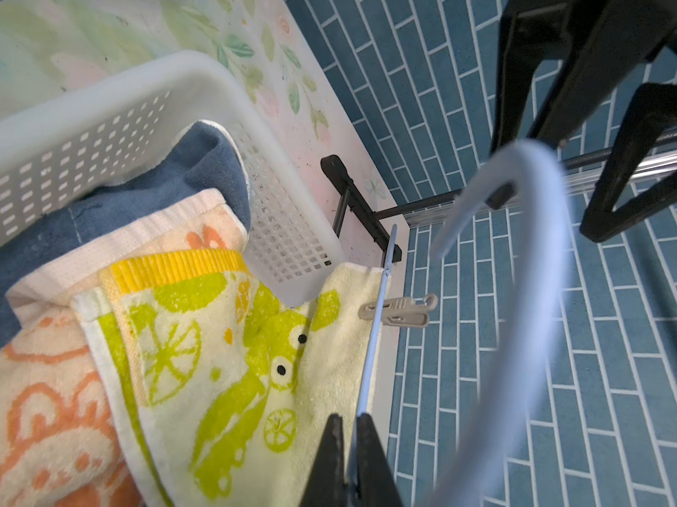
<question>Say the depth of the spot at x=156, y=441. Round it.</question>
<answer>17 cm.</answer>
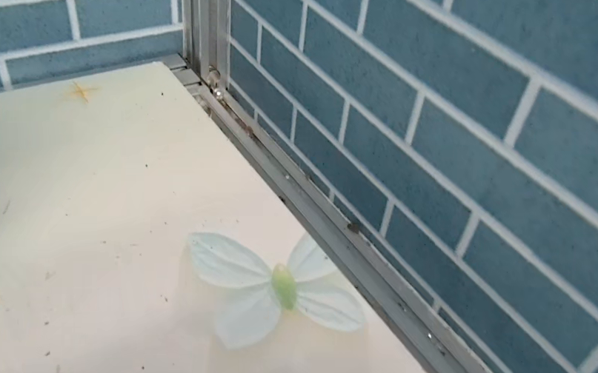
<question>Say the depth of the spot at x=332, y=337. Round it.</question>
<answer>28 cm.</answer>
